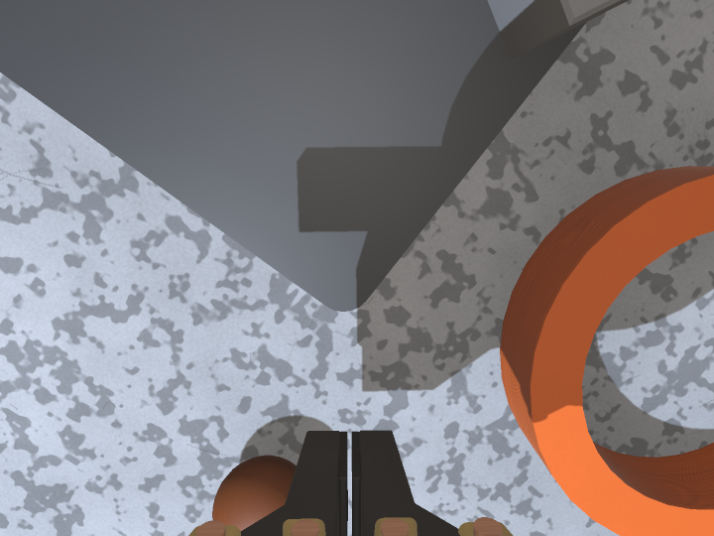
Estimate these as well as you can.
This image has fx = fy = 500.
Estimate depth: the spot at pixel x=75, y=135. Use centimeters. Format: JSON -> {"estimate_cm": 13.0}
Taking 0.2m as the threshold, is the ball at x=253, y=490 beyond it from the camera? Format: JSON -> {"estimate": false}
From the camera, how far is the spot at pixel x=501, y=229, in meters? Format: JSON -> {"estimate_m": 0.139}
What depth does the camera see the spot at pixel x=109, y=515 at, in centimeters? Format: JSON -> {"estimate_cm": 15.4}
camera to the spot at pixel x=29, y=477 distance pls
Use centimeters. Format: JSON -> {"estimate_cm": 15.0}
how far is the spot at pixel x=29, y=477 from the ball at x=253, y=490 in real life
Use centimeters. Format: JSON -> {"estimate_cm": 7.5}
